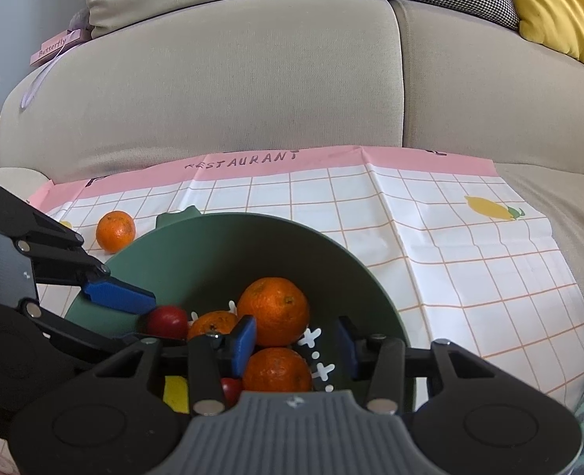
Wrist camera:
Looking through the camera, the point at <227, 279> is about 21.1 cm away.
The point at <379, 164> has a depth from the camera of 37.4 cm.
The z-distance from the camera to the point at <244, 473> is 3.5 cm.
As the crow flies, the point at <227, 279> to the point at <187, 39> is 43.1 cm.
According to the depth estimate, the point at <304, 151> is 41.4 cm from the camera.
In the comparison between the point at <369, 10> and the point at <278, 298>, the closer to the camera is the point at <278, 298>.
